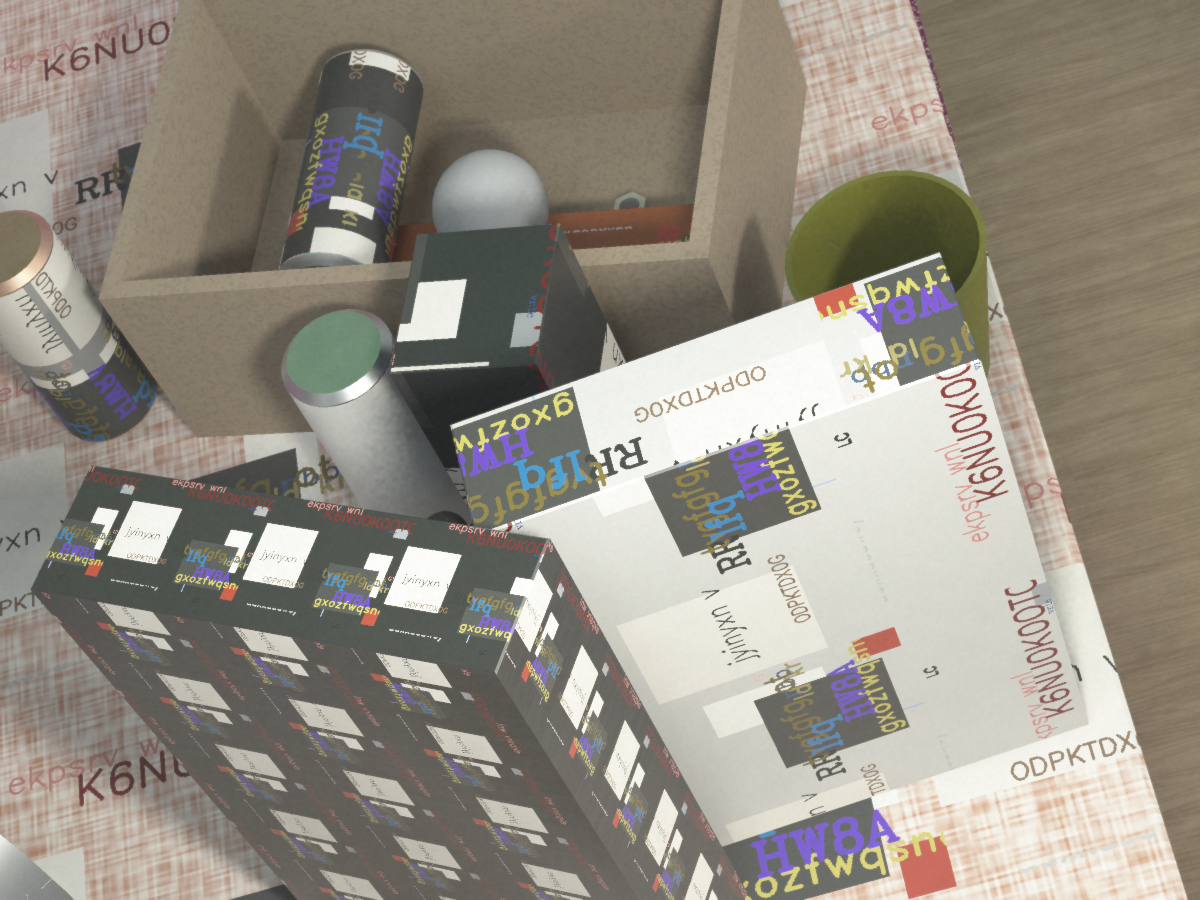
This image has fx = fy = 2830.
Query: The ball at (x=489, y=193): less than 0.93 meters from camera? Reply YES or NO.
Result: NO.
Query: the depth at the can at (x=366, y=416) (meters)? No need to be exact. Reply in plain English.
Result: Roughly 1.3 meters from the viewpoint.
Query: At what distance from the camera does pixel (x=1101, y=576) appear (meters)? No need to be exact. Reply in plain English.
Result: Somewhere near 2.3 meters.
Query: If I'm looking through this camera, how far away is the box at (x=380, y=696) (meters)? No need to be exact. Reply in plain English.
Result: I'd say 1.0 meters.
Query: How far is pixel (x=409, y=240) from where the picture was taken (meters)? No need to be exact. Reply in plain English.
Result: About 1.4 meters.
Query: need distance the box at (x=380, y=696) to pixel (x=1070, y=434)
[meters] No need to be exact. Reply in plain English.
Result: They're about 1.5 meters apart.
